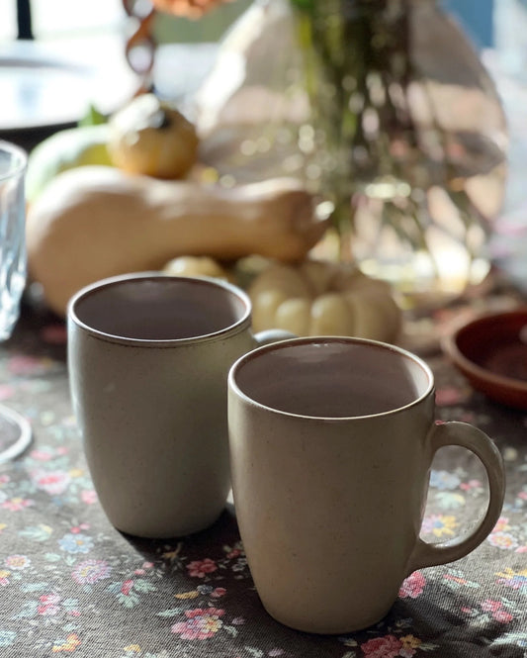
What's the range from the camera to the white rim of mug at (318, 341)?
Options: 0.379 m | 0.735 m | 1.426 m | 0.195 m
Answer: 0.735 m
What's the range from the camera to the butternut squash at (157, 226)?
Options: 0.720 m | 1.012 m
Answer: 1.012 m
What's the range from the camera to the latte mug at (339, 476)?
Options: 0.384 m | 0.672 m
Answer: 0.672 m
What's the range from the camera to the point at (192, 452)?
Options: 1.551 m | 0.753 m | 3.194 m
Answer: 0.753 m
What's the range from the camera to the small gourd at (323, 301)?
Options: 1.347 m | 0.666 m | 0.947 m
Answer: 0.947 m
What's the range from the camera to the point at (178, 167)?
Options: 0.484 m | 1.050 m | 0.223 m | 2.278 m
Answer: 1.050 m
